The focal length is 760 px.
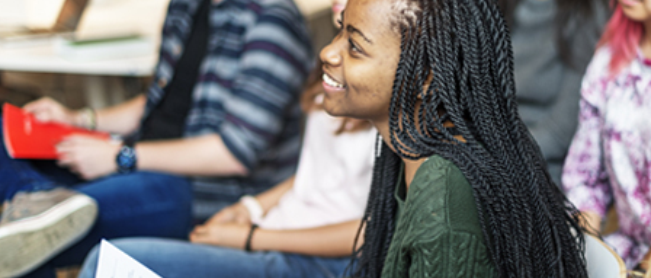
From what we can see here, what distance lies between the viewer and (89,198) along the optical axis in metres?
1.54

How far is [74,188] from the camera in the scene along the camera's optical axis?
174cm

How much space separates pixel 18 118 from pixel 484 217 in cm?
132

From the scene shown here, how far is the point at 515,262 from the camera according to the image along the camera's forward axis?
0.87 meters

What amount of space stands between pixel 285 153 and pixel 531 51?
25.5 inches

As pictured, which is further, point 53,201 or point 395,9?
point 53,201

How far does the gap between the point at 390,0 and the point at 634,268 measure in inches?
30.5

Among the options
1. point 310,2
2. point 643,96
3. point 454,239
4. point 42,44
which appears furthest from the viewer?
point 310,2

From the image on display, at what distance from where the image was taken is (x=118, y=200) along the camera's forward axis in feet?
5.45

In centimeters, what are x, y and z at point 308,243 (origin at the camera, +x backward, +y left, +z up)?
(-141, 3, -19)

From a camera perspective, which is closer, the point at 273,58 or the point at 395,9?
the point at 395,9

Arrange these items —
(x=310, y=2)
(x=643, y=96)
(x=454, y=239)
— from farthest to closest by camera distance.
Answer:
1. (x=310, y=2)
2. (x=643, y=96)
3. (x=454, y=239)

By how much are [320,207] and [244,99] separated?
33 cm

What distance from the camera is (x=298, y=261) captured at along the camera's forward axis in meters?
1.41

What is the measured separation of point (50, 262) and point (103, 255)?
21.3 inches

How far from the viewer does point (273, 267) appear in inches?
54.5

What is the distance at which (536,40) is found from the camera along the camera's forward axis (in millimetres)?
1827

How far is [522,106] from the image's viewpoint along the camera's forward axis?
184 cm

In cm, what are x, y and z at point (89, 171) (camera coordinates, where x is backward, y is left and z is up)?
(-181, 55, -7)

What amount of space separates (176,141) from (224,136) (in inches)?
5.1

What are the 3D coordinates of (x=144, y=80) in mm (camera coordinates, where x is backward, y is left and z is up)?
(-3442, 809, 261)

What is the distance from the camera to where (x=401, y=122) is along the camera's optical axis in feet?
3.09

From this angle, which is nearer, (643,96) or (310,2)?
(643,96)
